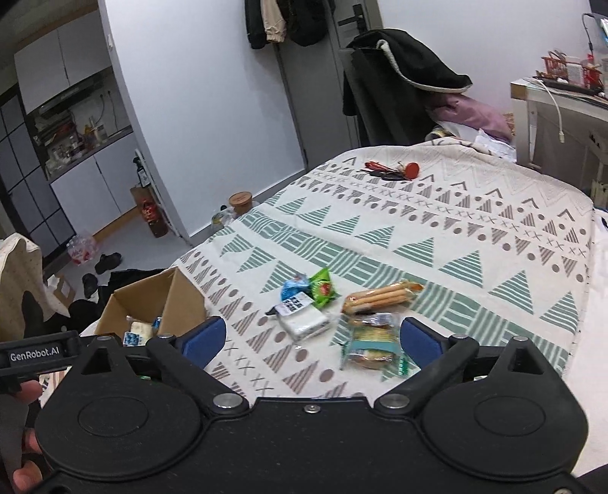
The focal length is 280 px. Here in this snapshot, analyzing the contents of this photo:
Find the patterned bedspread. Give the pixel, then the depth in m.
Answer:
(475,236), 0.416 m

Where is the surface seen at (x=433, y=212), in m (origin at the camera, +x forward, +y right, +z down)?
(0.512, 0.234, -0.073)

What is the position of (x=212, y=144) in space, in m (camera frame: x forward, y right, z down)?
(1.437, -0.555, -0.589)

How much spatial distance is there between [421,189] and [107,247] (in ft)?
7.716

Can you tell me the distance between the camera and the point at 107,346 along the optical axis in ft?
0.232

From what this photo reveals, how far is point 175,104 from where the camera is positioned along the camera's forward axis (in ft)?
3.959

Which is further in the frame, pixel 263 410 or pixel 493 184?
pixel 493 184

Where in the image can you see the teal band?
(374,344)

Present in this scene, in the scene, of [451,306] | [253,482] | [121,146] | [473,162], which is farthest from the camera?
[121,146]

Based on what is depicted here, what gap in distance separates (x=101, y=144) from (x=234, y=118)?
57.58 inches

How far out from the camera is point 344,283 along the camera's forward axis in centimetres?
42.3

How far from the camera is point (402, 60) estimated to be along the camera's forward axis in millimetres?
720

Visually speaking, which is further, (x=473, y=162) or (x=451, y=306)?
(x=473, y=162)

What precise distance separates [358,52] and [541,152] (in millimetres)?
739

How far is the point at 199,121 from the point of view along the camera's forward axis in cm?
133.2

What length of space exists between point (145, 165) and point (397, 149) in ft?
4.728

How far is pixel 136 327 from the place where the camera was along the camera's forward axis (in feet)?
1.316

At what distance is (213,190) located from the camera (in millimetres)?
1540

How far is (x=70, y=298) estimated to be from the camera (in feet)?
4.536

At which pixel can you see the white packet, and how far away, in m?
(301,319), 0.358 m
